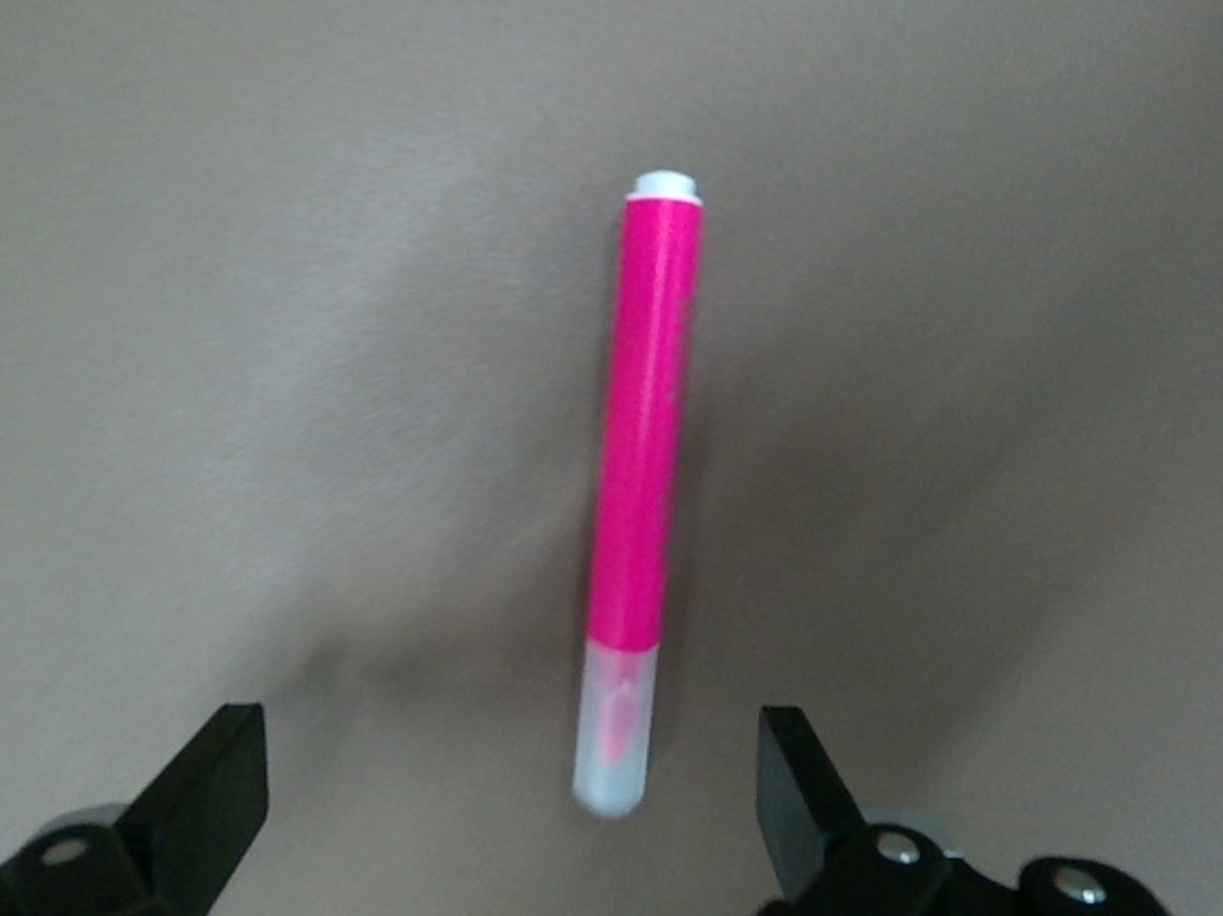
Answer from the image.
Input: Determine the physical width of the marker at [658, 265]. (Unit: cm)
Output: ~1.4 centimetres
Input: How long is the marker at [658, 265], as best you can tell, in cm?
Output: ~13.6 centimetres
